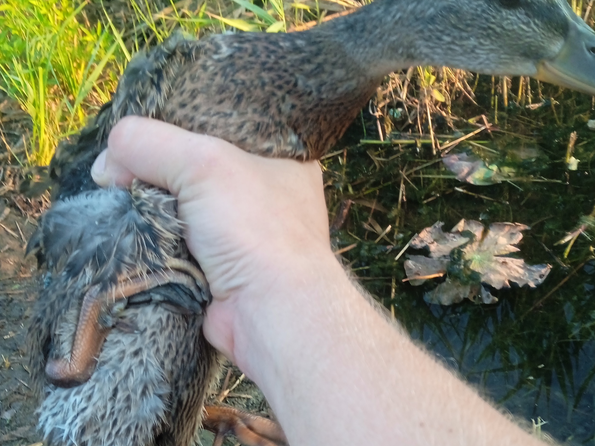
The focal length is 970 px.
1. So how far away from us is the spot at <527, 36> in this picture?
About 88.1 cm.
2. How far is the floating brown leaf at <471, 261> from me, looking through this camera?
About 108.0 cm.
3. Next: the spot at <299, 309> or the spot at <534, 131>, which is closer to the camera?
The spot at <299, 309>.
